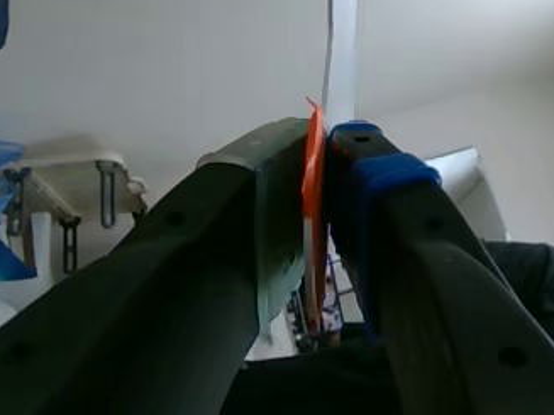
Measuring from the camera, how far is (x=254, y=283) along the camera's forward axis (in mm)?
106

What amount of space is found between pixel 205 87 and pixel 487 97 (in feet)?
3.995

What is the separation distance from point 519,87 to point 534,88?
0.064 m

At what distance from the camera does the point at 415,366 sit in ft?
0.277

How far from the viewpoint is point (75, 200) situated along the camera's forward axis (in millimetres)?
2402

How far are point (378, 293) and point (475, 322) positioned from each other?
35 mm

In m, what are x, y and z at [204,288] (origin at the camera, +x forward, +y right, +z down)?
(0.090, -0.009, 0.010)

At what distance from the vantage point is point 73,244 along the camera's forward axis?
8.578 feet

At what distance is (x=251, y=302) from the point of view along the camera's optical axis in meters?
0.105

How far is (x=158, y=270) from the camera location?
0.081m

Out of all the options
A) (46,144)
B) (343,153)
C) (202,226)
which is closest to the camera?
(202,226)

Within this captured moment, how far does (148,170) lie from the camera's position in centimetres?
244.7

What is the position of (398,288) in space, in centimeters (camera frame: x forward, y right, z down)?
(9.2, 1.7, 1.1)

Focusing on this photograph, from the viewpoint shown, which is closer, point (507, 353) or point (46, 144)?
point (507, 353)

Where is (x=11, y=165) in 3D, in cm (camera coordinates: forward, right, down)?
(202.7, -74.9, -12.7)

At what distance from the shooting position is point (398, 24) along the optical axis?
1868mm

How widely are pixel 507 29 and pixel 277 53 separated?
0.786 meters

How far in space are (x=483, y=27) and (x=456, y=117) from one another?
24.49 inches

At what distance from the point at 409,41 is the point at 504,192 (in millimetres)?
862

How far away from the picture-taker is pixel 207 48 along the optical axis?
68.74 inches

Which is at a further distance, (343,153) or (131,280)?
(343,153)

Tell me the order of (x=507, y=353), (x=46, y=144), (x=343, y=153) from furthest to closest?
(x=46, y=144)
(x=343, y=153)
(x=507, y=353)
